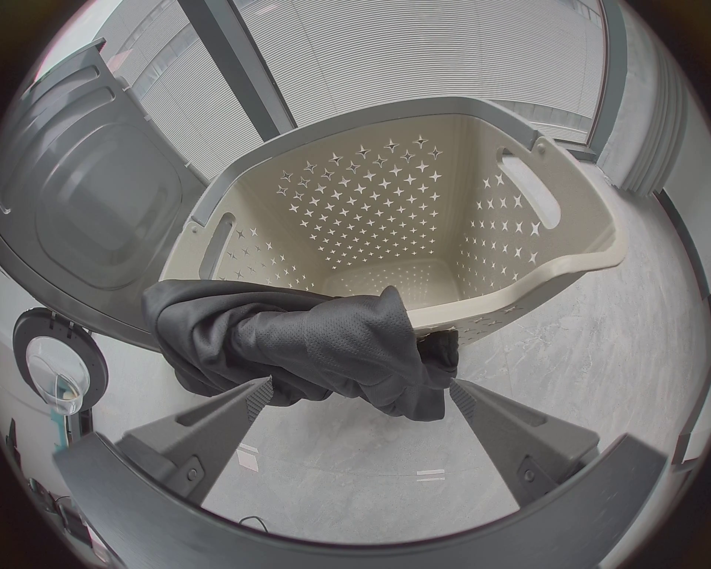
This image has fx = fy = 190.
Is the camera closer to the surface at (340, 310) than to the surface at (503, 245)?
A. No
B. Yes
B

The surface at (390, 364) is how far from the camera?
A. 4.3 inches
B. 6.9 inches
A

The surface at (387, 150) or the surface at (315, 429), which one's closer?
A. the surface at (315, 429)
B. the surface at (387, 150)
B

